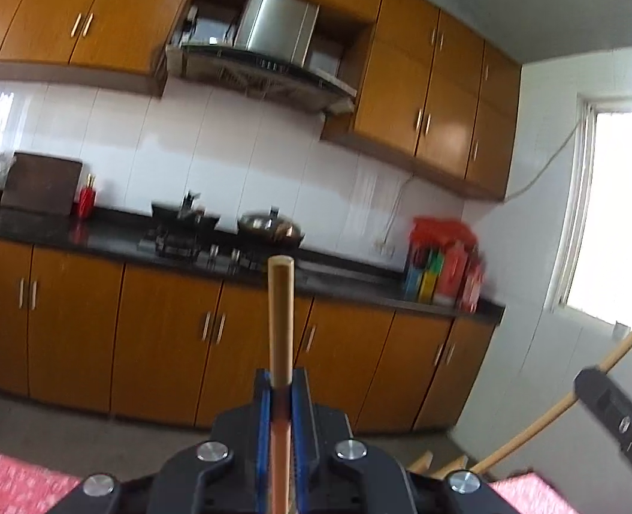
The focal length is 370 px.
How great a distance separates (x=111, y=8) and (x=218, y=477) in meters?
1.77

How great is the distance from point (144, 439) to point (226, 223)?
112.1 centimetres

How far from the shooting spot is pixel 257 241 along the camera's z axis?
159.5 centimetres

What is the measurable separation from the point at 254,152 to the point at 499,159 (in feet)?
4.72

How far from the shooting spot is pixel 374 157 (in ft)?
6.64

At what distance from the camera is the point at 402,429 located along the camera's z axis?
5.970 feet

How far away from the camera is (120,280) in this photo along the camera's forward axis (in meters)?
1.19

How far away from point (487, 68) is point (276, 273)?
7.769ft

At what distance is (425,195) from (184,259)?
1557 millimetres

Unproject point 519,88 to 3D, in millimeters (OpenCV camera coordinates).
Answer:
(1357, -1126, 1980)

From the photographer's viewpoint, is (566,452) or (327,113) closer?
(566,452)

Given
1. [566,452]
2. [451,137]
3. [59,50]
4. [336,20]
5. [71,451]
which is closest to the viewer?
[71,451]

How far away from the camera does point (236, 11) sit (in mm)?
1655

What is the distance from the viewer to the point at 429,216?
2.25m

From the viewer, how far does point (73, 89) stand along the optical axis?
1446 millimetres

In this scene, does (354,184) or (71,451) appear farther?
(354,184)

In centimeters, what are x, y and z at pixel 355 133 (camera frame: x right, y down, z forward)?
(19.3, -58.2, 166.6)

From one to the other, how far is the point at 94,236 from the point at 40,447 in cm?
87.0

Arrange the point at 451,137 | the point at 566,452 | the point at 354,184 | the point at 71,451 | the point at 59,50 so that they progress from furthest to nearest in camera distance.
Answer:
the point at 354,184 → the point at 451,137 → the point at 566,452 → the point at 59,50 → the point at 71,451

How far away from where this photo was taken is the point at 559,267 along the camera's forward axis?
1637 millimetres

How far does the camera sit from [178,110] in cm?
166.8

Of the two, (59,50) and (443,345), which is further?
(443,345)

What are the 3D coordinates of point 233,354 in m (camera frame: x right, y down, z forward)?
(-0.326, 0.383, 1.399)
